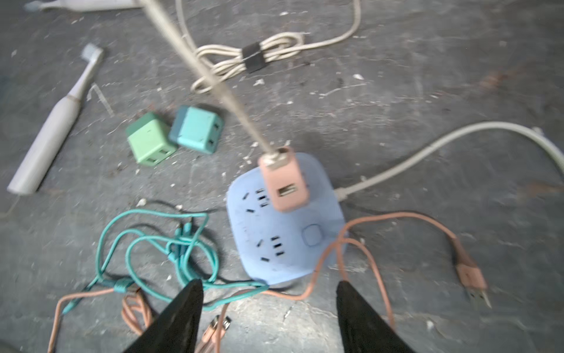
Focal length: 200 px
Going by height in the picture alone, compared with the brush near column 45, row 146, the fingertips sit lower.
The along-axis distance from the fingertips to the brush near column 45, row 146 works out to 18.4 cm.
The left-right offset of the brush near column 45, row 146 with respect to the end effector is 29.9 cm left.
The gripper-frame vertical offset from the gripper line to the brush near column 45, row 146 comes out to 0.6 cm up.
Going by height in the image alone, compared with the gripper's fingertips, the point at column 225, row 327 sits lower.
